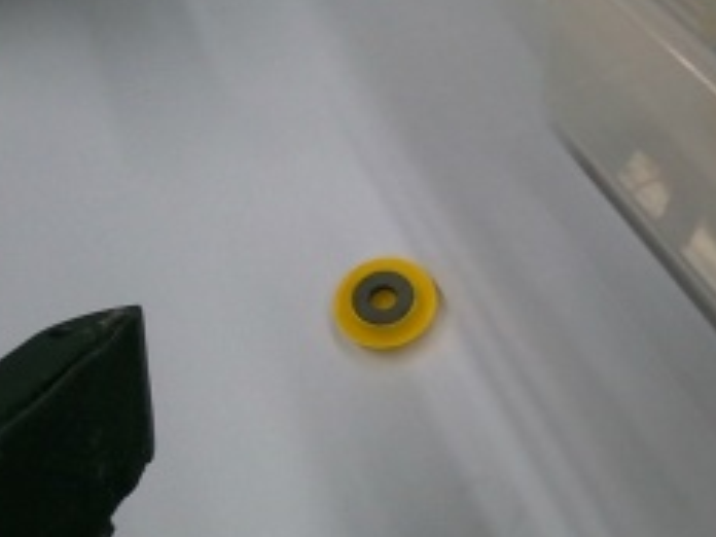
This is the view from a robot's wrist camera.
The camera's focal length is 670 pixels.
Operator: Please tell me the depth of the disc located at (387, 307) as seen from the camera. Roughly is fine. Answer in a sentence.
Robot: Its depth is about 8 inches.
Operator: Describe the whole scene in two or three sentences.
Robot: A pale, smooth surface fills most of the slightly blurry view, with a round yellow piece topped by a grey ring near the middle. Part of a translucent container is visible along the upper right side. A dark part, likely of the gripper, pokes in from the lower left.
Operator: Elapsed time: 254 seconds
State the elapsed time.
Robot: 254 seconds
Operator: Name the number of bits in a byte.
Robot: Eight
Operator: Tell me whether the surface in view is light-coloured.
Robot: Yes, it is.
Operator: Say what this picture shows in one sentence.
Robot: A small round yellow object with a dark grey ring on it lies on a pale surface, with a clear plastic container at the right and a dark gripper part at the lower left.
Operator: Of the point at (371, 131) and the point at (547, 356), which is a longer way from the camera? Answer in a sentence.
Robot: It would be the point at (371, 131).
